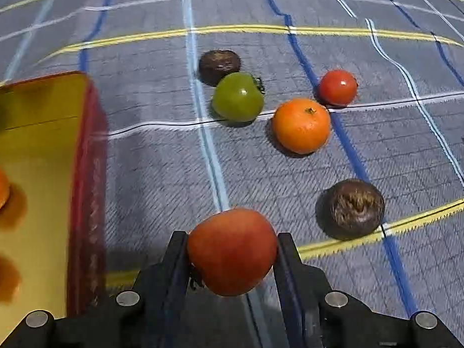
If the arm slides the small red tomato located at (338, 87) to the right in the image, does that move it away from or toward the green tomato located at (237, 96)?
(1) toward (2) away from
(2)
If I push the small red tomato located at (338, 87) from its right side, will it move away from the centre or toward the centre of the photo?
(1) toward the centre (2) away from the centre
(1)
